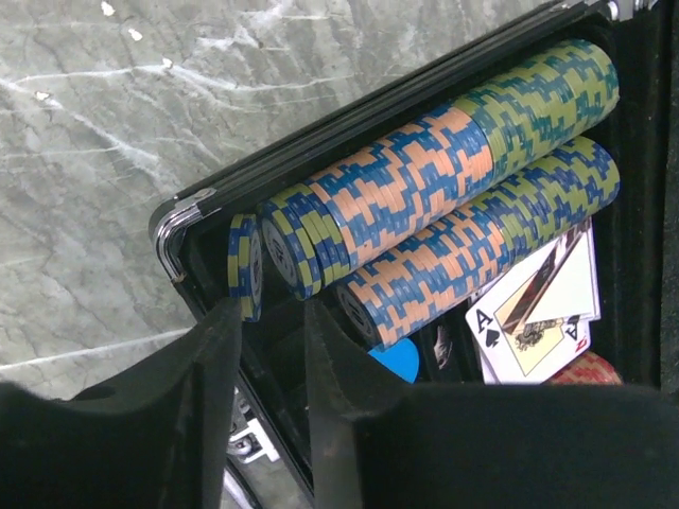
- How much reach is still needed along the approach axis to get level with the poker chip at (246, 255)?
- 1.6 centimetres.
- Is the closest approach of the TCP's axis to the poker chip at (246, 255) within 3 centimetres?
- Yes.
